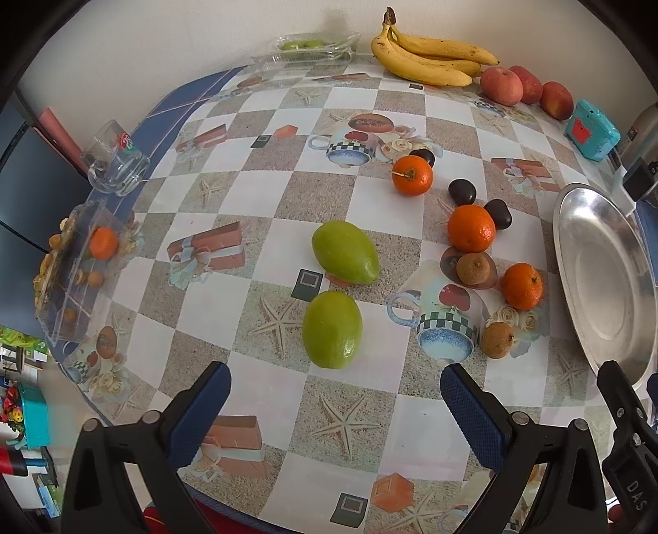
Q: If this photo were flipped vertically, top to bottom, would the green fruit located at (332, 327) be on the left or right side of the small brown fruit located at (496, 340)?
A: left
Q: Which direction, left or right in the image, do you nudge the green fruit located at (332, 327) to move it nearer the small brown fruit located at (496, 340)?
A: right
